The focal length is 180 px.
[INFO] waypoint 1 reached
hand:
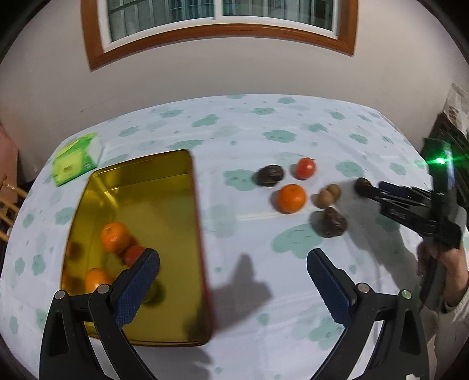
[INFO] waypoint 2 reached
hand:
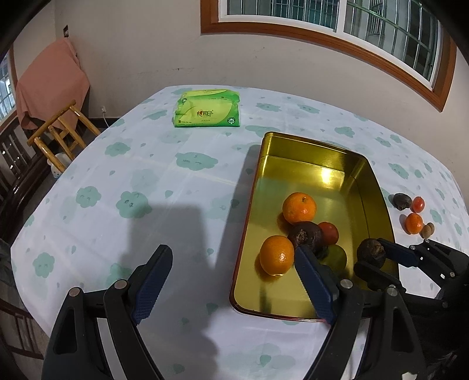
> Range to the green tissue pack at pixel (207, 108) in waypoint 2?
Roughly 12.3 in from the viewpoint.
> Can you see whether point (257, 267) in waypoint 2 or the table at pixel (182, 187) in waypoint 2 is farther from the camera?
The table at pixel (182, 187) in waypoint 2 is farther.
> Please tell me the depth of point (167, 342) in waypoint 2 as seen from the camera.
5.0 in or so.
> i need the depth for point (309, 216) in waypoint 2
That's 7.5 in.
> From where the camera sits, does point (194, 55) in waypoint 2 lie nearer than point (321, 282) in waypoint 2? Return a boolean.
false
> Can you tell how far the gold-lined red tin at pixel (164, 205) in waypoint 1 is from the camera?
About 9.6 in.
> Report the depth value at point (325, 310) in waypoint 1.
Maybe 5.9 in.
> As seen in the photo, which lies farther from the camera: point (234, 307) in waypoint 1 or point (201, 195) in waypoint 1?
Looks like point (201, 195) in waypoint 1.
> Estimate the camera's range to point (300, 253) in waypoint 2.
Its depth is about 4.1 in.
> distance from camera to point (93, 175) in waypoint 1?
Somewhere near 8.7 in.
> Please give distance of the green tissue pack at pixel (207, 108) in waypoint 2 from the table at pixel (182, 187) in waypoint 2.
6.7 in or so.
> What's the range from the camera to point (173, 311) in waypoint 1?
Somewhere near 6.2 in.
